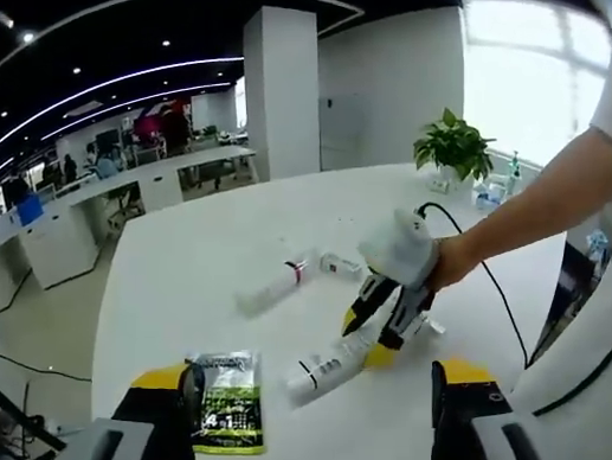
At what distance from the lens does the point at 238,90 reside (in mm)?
5354

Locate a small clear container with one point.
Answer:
[340, 264]

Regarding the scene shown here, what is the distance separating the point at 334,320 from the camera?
387 mm

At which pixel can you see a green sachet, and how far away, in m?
(227, 401), 0.254 m

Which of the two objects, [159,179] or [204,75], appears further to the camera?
[204,75]

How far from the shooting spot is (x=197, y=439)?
0.198 m

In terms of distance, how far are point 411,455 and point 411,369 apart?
13.0cm

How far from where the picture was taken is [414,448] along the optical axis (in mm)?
181

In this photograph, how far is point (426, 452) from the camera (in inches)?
6.78

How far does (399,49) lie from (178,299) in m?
3.159

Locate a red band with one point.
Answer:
(297, 270)

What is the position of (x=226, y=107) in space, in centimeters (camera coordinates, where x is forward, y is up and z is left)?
(555.9, 312.3, 198.5)

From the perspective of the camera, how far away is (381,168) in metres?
1.408

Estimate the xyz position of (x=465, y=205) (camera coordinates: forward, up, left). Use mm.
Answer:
(854, 111, -638)

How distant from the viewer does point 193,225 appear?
0.769 meters

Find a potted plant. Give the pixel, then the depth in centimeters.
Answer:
[455,142], 85.3 centimeters

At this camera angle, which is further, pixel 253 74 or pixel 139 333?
pixel 253 74

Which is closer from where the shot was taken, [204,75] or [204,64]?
[204,64]

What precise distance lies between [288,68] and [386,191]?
7.240 feet

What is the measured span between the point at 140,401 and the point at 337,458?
24.5 cm

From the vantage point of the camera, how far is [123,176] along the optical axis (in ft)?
7.423
